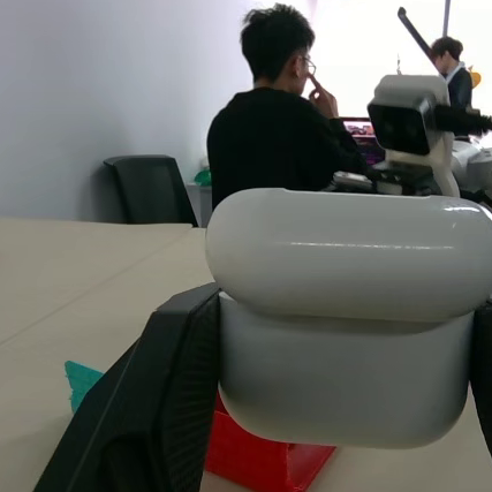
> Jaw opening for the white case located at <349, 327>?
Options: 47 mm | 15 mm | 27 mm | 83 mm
47 mm
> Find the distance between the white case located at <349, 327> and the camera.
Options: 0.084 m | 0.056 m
0.084 m
